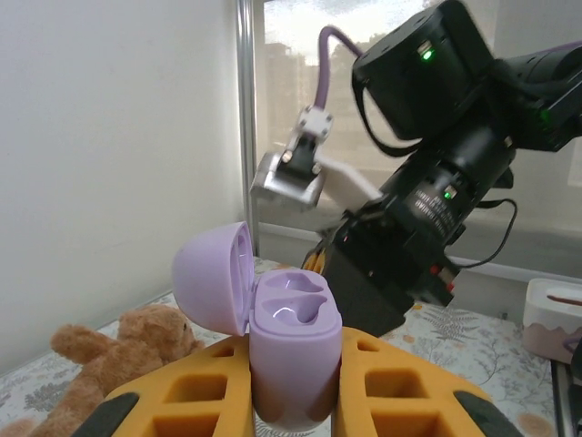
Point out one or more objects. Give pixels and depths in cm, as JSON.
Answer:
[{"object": "purple case", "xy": [293, 319], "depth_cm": 7.8}]

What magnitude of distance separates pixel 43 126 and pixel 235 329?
0.682 metres

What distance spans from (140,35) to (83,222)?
38.8 cm

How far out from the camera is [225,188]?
98.5 cm

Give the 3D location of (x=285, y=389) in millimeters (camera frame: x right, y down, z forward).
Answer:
(0, 33, 70)

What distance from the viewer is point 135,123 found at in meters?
0.738

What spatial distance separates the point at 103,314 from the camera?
0.738 meters

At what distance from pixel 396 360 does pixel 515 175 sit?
31.22 inches

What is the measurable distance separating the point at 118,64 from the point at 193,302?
75.4cm

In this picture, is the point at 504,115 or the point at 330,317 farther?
the point at 504,115

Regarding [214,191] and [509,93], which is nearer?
[509,93]

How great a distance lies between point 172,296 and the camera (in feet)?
2.591

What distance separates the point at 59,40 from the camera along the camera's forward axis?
0.597 m

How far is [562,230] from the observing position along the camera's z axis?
70.0cm

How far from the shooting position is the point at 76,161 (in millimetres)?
651

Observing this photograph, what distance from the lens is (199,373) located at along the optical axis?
70 mm

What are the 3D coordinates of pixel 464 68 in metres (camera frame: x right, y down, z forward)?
(0.107, -0.090, 0.214)

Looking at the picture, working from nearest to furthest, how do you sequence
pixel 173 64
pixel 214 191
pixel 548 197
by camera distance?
pixel 548 197 < pixel 173 64 < pixel 214 191
